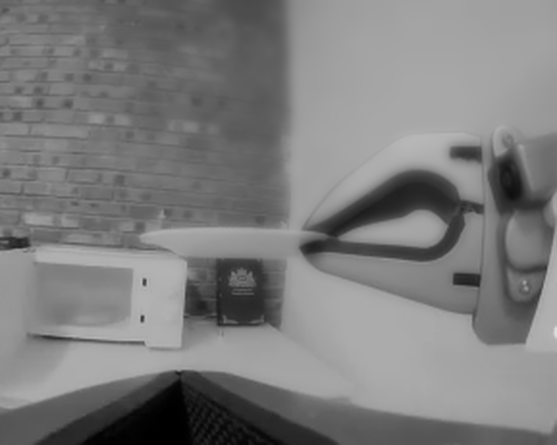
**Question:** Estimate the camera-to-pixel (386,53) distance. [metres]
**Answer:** 0.84 m

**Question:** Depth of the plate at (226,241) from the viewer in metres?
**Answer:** 0.16 m

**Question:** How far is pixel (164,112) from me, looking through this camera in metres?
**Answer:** 1.05 m

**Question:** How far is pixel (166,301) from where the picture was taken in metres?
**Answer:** 0.70 m

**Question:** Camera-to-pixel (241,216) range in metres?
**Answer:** 1.16 m

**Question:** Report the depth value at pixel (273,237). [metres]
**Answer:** 0.17 m

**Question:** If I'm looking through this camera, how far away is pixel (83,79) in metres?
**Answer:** 0.90 m

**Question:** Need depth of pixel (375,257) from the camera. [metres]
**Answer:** 0.16 m

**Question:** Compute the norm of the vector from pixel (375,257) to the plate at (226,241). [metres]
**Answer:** 0.08 m

